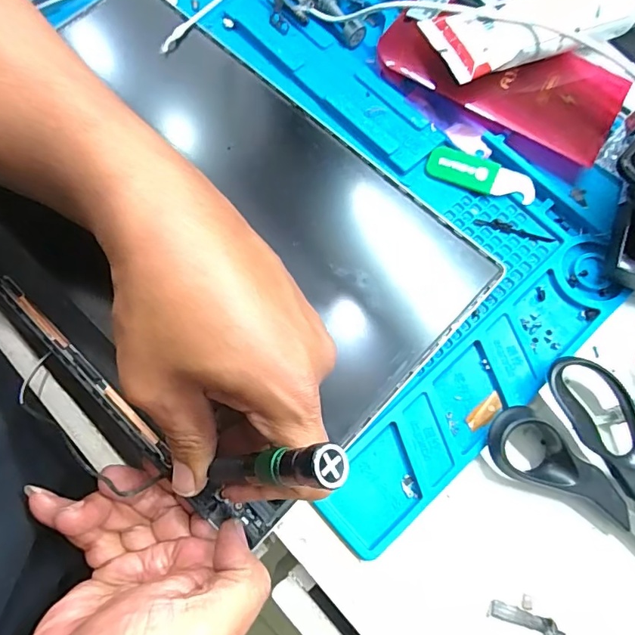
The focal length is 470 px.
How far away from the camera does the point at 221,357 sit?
0.557ft

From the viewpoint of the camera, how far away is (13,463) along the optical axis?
238 mm

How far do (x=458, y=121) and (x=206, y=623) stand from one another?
32.5 centimetres

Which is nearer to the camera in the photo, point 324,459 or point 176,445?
point 324,459

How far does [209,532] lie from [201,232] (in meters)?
0.160

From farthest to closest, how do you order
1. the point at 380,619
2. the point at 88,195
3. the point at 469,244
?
the point at 469,244 > the point at 380,619 > the point at 88,195

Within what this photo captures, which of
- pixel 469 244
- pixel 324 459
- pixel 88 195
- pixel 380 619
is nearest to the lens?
pixel 324 459

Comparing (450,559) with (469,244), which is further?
(469,244)

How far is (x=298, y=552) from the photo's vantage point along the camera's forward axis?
0.251m

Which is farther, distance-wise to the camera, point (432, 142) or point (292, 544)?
point (432, 142)

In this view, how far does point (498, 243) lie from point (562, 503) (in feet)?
0.521

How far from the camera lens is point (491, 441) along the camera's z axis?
0.266 m

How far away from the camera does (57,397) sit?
0.959ft

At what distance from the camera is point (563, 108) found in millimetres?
327

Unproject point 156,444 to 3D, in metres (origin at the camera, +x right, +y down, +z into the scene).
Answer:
(-0.092, 0.072, 0.260)

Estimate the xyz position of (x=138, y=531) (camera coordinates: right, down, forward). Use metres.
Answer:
(-0.097, 0.116, 0.246)

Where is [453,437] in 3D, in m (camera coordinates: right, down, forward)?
(0.077, 0.069, 0.271)

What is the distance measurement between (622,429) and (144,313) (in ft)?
0.890

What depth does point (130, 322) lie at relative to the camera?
0.175m

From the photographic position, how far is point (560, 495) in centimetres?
26.1

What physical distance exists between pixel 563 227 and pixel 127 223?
0.890 ft

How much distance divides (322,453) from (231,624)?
0.314 ft

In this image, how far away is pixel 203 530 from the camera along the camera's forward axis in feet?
0.795
